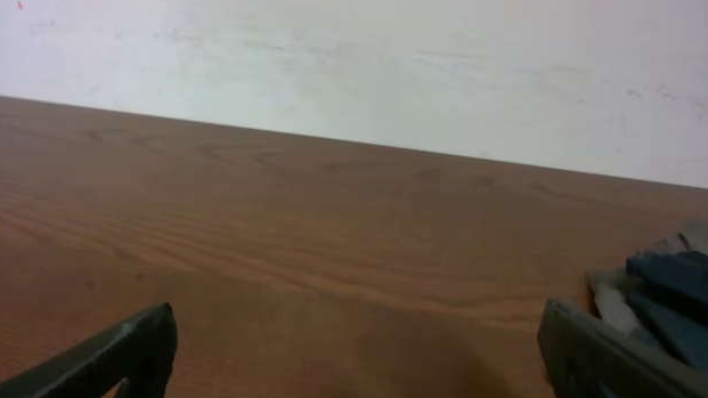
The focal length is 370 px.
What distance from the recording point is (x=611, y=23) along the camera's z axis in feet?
1.549

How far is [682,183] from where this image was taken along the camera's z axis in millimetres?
557

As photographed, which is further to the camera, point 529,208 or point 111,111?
point 111,111

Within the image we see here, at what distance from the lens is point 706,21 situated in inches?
17.91

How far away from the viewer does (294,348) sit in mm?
282

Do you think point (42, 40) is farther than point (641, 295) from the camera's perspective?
Yes

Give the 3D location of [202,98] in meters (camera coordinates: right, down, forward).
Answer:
(-0.259, -0.172, 0.629)

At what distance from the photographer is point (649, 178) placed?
22.12 inches

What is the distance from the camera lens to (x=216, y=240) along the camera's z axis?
38.3 cm

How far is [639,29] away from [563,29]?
90mm

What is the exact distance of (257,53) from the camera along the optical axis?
57.3 centimetres

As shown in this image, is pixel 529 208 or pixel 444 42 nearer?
pixel 529 208

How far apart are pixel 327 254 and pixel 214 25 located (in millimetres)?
419

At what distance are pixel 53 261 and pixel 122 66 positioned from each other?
420 mm

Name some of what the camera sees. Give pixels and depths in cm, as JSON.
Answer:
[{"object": "navy garment", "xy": [677, 290], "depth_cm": 24.8}]

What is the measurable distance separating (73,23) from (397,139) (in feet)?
1.864

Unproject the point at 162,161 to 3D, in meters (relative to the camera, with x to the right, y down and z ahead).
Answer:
(-0.270, -0.053, 0.519)

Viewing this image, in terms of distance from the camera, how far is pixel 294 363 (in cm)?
27.1
